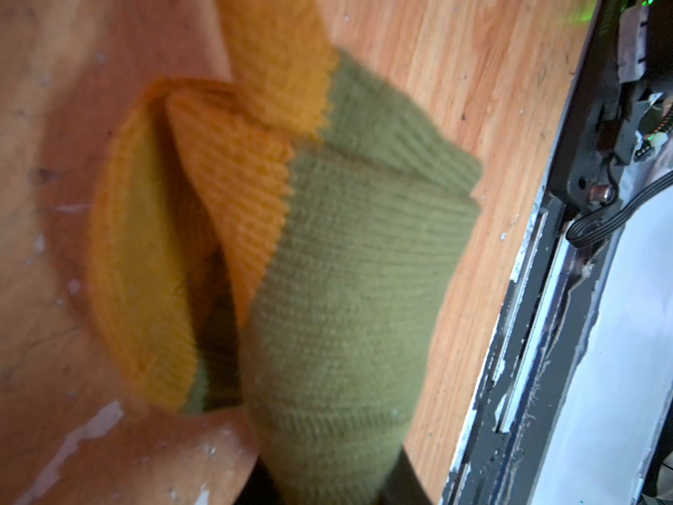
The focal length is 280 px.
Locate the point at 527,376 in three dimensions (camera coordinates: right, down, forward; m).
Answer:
(0.129, 0.079, 0.198)

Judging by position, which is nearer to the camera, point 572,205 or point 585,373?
point 572,205

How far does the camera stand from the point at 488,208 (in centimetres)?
13.9

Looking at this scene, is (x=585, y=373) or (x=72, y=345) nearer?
(x=72, y=345)

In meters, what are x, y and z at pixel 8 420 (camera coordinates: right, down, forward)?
(-0.077, 0.037, 0.065)

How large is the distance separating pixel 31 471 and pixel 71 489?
11 mm

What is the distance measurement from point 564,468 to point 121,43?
1.300 ft

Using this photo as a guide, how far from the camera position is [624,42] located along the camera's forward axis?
157 millimetres

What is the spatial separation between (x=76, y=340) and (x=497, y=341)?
19.3 centimetres

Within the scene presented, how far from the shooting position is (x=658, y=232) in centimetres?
27.4

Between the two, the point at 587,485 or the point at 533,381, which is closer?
the point at 533,381

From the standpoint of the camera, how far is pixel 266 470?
64 millimetres

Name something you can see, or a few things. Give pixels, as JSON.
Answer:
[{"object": "green knit", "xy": [355, 285]}]

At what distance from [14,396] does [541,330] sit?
0.822ft

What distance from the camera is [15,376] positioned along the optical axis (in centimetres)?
6.4

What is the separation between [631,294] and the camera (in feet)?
0.875

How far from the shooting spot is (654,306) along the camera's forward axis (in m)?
0.310

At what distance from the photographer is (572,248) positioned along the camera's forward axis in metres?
0.195
